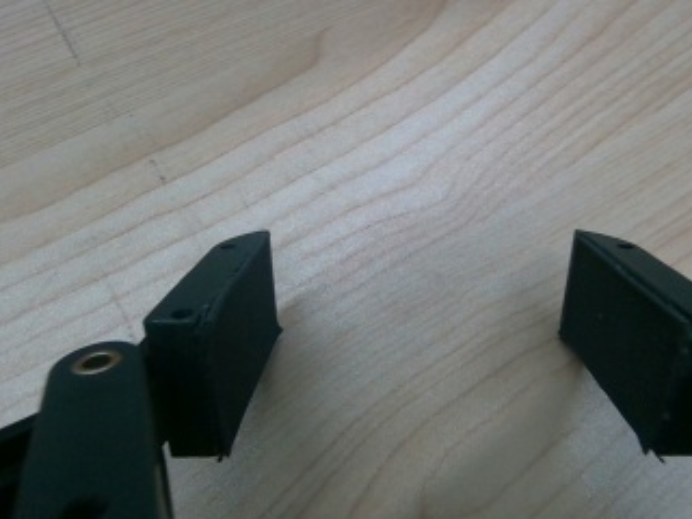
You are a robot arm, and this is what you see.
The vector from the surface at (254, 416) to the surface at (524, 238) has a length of 7.5 centimetres.
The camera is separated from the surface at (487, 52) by 14.5 centimetres.
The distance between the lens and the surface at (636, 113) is 13.0 centimetres.
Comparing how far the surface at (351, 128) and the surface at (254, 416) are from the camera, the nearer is the surface at (254, 416).
